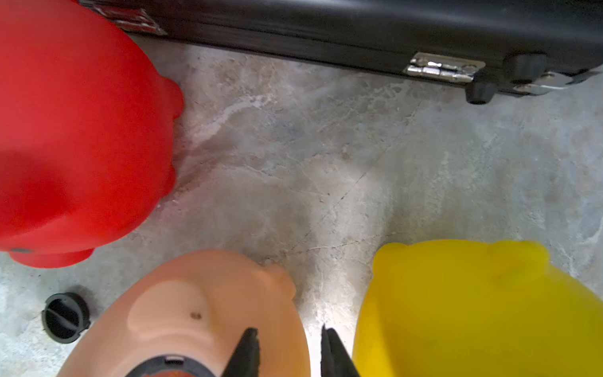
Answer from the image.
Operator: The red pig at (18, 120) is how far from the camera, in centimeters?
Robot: The distance from the camera to the red pig at (18, 120) is 8.8 cm.
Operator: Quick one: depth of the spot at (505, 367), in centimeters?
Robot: In this image, the depth of the spot at (505, 367) is roughly 8.2 cm.
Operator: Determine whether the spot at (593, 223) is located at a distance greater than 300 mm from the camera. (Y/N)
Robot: N
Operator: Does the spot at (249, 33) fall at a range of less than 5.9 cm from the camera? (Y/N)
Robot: N
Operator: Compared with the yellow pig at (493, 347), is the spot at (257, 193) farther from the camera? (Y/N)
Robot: Y
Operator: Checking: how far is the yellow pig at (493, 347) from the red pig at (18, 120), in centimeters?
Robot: The red pig at (18, 120) lies at a distance from the yellow pig at (493, 347) of about 17.1 cm.
